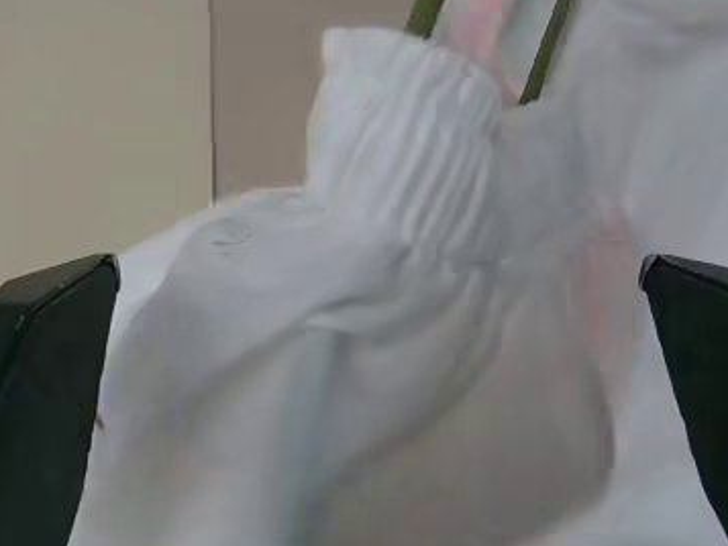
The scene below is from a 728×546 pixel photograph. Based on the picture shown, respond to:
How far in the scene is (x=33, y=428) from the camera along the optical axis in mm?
72

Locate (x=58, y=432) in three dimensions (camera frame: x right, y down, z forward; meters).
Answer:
(-0.031, 0.016, 0.079)

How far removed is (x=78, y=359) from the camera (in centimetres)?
8.6

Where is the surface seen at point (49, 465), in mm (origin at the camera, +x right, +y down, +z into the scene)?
(-31, 19, 77)

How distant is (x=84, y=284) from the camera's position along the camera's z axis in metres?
0.090

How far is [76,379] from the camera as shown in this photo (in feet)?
0.281

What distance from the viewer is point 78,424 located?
87 mm

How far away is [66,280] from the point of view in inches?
3.39

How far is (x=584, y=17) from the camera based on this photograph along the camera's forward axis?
328mm

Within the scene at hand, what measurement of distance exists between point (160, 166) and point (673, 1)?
0.234 m

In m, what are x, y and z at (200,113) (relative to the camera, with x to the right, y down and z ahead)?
(-0.079, -0.078, 0.382)

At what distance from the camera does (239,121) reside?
37.1 centimetres

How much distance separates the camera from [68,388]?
0.082 m
